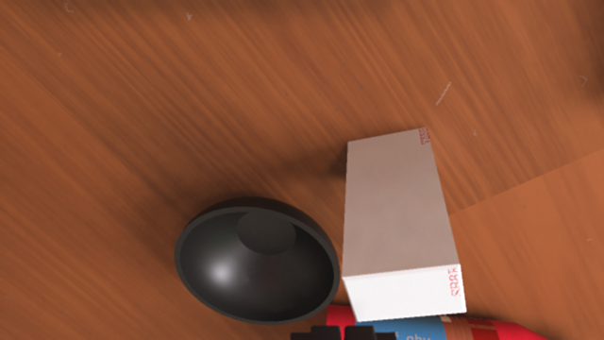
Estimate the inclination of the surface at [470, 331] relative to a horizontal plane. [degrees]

80

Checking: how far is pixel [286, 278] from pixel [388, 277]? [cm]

11.9

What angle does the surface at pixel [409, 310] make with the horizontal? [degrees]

0

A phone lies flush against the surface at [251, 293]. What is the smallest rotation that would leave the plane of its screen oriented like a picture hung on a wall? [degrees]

36

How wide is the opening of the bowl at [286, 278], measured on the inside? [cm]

7.4

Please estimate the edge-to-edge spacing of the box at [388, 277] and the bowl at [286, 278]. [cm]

1.9

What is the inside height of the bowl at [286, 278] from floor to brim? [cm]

2.7

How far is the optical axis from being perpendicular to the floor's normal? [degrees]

55

